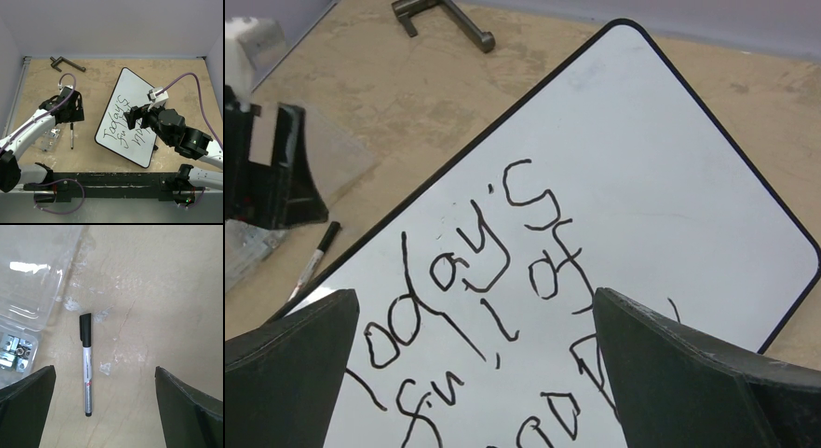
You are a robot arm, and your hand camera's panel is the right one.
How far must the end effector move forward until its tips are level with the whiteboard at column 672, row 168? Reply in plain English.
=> Something like 18.8 cm.
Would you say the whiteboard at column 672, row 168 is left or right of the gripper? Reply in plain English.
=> Right, no doubt.
